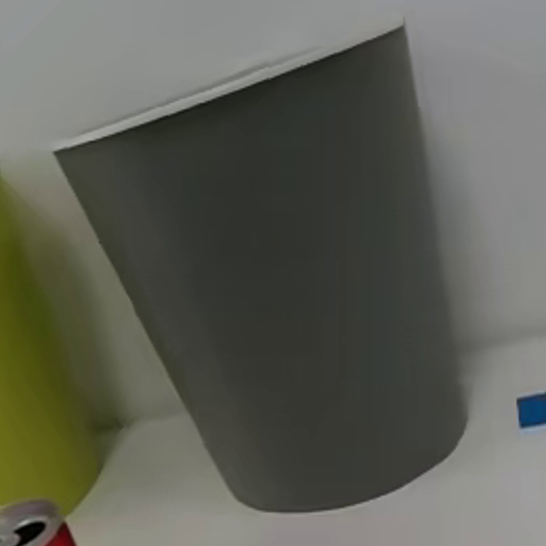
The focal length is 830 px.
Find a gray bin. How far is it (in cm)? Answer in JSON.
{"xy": [292, 271], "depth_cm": 39.9}
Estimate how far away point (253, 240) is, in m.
0.391
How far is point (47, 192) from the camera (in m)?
0.598
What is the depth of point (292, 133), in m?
0.370
